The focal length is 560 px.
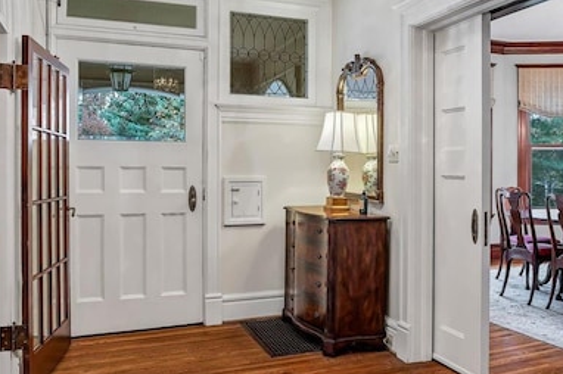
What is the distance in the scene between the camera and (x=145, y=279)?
4221 mm

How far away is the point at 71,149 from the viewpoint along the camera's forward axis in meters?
4.04

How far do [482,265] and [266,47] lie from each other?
244 cm

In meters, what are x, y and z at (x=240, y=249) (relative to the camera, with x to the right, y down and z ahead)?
(-0.30, 0.48, 4.43)

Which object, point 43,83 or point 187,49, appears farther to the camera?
point 187,49

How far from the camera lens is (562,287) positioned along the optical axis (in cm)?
487

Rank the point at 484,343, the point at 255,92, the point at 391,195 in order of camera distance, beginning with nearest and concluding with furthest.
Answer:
the point at 484,343 → the point at 391,195 → the point at 255,92

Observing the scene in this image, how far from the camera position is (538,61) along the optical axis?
689cm

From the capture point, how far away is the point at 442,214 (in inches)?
132

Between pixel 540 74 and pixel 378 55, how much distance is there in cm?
408

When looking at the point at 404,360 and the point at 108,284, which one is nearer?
the point at 404,360

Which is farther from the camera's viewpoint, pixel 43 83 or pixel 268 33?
pixel 268 33

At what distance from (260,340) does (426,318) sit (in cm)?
117

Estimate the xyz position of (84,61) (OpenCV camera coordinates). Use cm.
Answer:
(-137, -89, 408)

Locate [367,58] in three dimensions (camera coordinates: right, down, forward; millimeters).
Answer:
(612, -912, 3926)

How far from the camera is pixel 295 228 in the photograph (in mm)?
4169

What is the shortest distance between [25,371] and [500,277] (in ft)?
15.0

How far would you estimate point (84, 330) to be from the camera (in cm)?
411

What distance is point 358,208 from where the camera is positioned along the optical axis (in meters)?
4.07

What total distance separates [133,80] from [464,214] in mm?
2530

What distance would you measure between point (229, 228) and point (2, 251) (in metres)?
1.75

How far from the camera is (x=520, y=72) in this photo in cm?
694

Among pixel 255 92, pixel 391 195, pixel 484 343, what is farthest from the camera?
pixel 255 92
